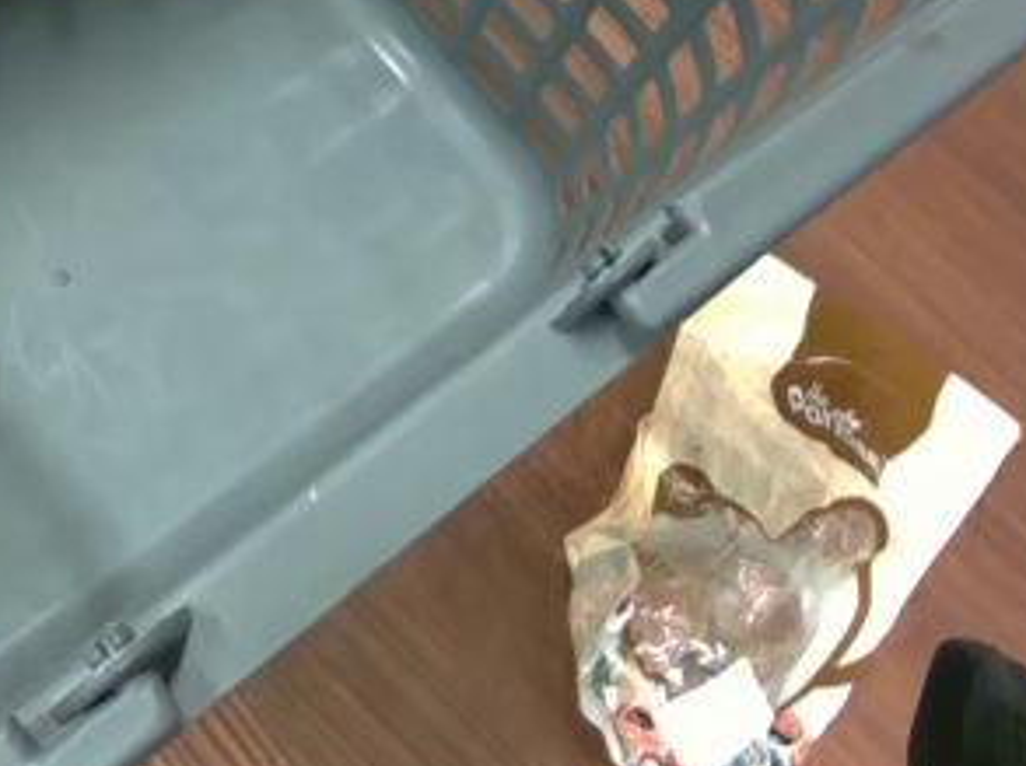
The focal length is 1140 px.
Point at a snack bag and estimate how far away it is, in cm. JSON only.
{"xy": [824, 445], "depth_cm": 43.4}
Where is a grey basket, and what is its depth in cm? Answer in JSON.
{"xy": [15, 110], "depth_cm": 44.7}
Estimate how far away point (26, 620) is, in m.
0.400
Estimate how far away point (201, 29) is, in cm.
46.7
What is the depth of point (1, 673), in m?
0.392
